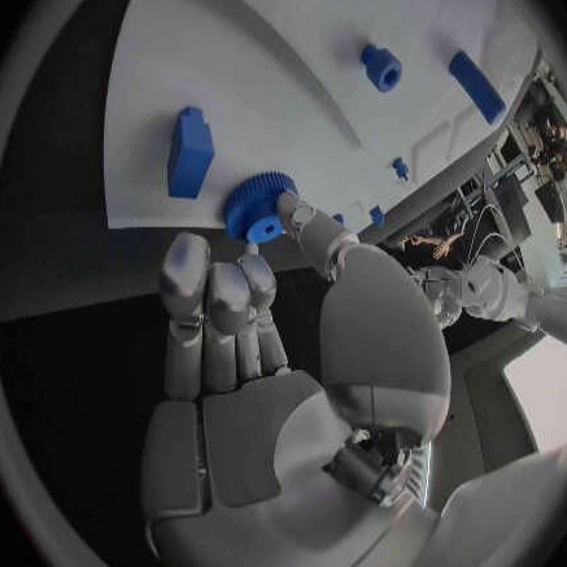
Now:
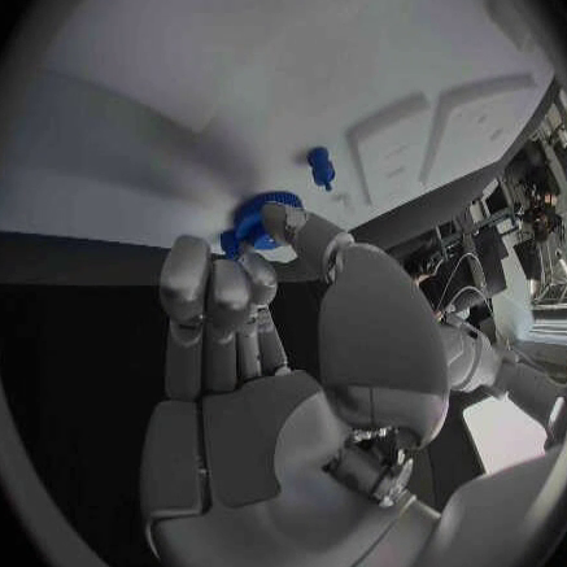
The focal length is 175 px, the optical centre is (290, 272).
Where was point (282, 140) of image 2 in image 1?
[385, 159]
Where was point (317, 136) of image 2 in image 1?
[399, 154]
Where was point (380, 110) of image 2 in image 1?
[428, 135]
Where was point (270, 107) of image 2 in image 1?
[387, 145]
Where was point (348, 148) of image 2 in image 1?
[410, 156]
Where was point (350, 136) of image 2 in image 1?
[413, 150]
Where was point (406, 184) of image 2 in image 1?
[437, 165]
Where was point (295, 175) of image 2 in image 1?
[383, 175]
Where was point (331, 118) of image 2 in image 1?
[407, 145]
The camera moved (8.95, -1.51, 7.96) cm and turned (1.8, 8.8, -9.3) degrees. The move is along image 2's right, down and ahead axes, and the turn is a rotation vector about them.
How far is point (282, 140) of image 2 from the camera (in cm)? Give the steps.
Same point in image 1: (385, 159)
Lens distortion: too large to triangulate
Estimated depth ≈ 8.4 cm
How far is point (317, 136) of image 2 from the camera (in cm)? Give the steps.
Same point in image 1: (399, 154)
Lens distortion: too large to triangulate
Estimated depth ≈ 8.7 cm
